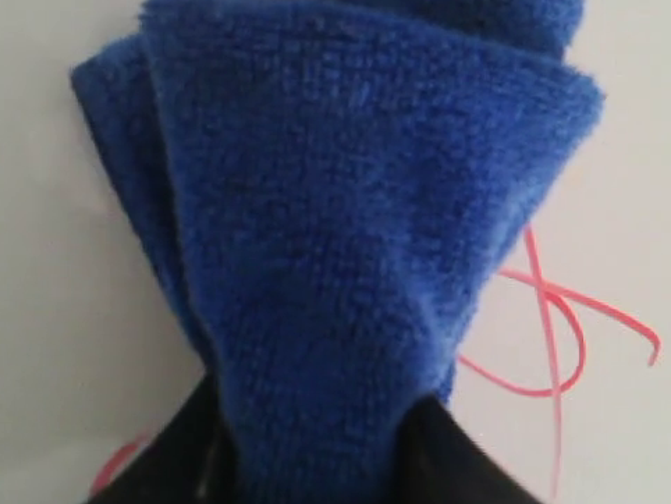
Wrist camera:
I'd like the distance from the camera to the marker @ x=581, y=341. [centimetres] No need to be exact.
18 cm
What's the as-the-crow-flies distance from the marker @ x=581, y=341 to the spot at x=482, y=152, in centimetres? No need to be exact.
10 cm
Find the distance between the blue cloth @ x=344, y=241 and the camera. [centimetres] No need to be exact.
9 cm
